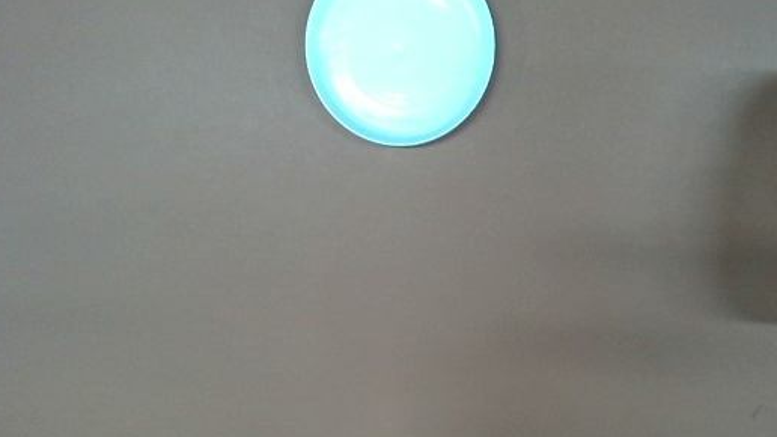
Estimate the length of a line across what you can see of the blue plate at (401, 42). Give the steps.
True size ≈ 18.4 cm
Opposite edges: (306, 45), (494, 45)
Size in pixels = 494 - 306 = 188 px
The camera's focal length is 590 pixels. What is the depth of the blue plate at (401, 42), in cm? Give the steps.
Depth = focal length · true size / size in pixels = 590 · 18.4 / 188 = 57.7 cm
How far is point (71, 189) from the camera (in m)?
0.627
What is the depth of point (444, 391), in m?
0.663
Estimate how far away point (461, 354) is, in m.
0.653
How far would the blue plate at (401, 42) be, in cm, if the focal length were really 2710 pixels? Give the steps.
Depth = focal length · true size / size in pixels = 2710 · 18.4 / 188 = 265.2 cm
